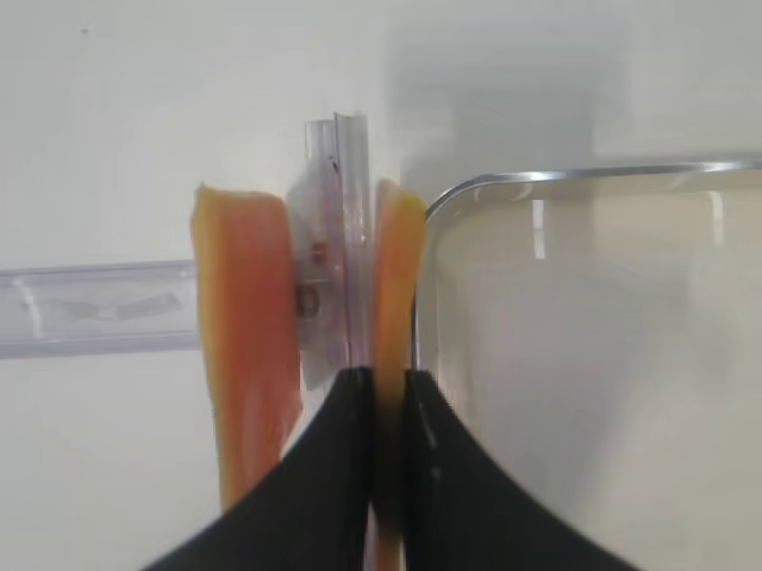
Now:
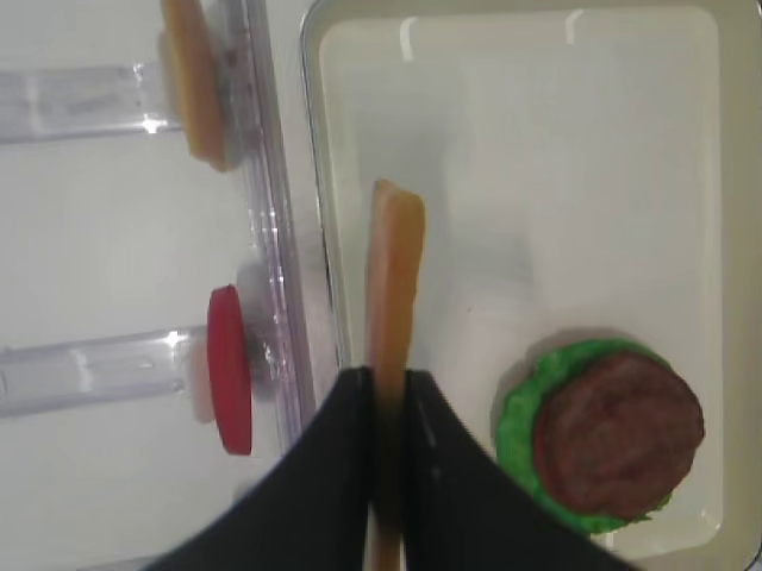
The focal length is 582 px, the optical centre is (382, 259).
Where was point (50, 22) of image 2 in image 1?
[102, 208]
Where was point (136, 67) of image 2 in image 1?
hidden
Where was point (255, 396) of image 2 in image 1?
out of view
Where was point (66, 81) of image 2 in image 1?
[118, 280]
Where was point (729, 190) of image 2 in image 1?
out of view
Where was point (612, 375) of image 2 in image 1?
out of view
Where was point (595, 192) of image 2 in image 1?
out of view
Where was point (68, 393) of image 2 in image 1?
out of view
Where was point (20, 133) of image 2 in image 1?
[64, 340]
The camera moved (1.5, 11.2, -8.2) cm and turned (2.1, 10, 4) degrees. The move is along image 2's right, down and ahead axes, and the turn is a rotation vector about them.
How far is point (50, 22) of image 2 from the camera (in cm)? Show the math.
Same point in image 1: (102, 208)
Lens distortion: small
Corrected for the turn = (102, 208) rotated by (-2.1, -10, -4) degrees = (-38, 251)
Disparity in y = 251 - 22 = 229 px
Pixels from centre = 251 - 259 = -8 px
Depth = (focal length * move down - pixels from centre * move ahead) / disparity = (582 * 11.2 - (-8) * (-8.2)) / 229 = (6518.4 - 65.6) / 229 = 6452.8 / 229 = 28.2 cm
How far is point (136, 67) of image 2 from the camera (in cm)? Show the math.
Same point in image 1: hidden, so can't triangulate
Estimated depth ≈ 29.3 cm
